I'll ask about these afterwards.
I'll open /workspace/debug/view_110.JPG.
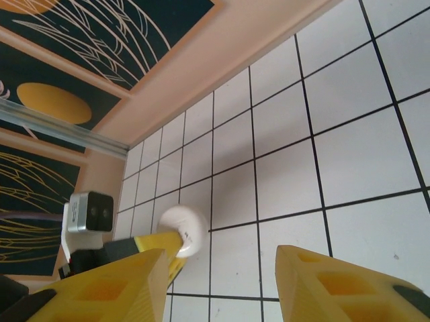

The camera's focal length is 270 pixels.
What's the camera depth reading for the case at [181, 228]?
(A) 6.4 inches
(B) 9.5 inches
(B)
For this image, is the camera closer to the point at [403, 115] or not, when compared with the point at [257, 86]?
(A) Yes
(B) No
(A)
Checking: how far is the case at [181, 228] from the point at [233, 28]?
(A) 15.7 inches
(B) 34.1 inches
(A)
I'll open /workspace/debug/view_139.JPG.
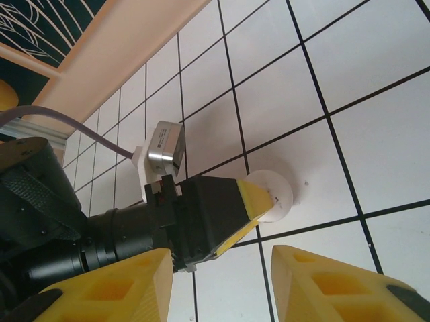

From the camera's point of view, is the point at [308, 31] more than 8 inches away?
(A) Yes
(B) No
(A)
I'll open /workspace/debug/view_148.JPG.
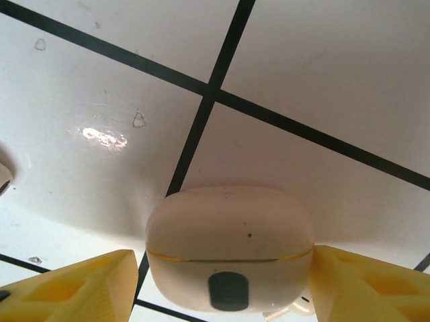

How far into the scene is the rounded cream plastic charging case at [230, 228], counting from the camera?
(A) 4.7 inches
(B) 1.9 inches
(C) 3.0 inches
(C)
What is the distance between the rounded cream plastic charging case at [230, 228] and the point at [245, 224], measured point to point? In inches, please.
0.2 inches
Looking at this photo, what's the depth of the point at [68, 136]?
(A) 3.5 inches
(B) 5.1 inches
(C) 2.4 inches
(A)
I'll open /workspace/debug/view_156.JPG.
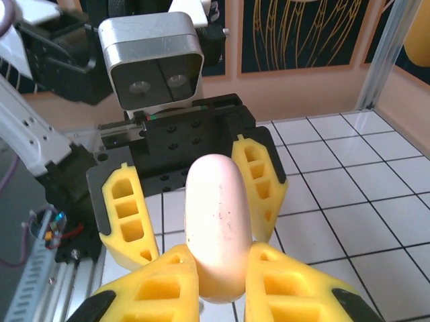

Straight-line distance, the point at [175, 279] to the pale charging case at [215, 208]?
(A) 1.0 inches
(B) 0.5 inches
(A)
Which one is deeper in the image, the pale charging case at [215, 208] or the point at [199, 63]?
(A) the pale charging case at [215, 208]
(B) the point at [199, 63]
(B)
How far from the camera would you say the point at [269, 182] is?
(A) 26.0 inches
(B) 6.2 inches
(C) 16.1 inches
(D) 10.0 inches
(B)
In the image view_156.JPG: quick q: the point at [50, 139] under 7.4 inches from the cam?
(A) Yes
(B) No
(B)
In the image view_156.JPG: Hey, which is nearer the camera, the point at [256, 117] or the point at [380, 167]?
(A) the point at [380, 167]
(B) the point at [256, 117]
(A)
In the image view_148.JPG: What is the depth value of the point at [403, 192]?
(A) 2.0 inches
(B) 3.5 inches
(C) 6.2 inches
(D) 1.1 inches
(B)
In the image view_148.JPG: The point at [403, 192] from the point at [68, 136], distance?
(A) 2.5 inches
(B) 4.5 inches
(B)
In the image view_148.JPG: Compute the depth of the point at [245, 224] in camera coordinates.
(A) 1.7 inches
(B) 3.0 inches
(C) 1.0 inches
(B)
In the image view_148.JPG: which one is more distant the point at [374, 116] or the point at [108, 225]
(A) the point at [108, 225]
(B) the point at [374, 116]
(A)
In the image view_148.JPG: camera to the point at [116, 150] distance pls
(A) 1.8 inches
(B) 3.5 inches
(B)
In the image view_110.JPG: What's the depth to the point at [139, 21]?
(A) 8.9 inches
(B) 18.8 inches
(B)
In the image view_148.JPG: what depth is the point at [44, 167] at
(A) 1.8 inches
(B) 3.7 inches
(B)
